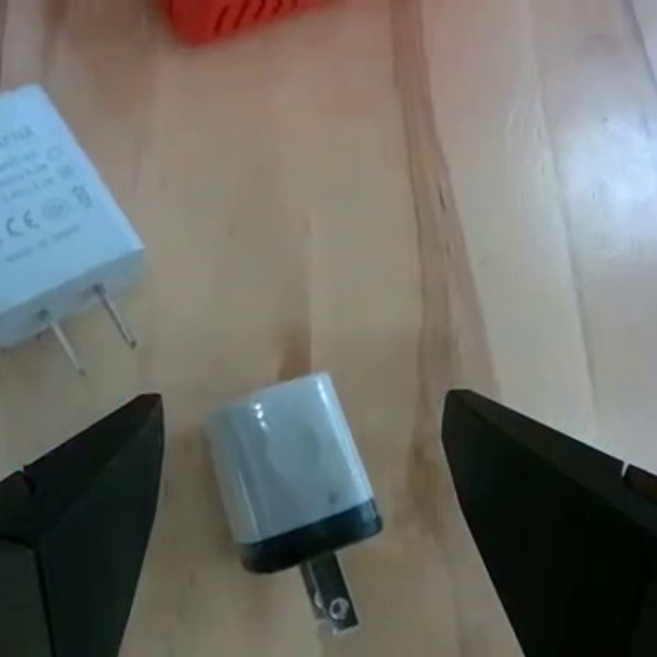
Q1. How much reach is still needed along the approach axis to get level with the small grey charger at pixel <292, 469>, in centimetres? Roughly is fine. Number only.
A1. 1

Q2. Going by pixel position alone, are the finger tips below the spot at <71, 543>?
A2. no

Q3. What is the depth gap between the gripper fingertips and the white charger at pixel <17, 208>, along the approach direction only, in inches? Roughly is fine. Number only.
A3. 1

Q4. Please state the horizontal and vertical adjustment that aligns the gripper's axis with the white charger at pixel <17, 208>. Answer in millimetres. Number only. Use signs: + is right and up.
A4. [-62, 36]

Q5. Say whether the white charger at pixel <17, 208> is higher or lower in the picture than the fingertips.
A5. higher

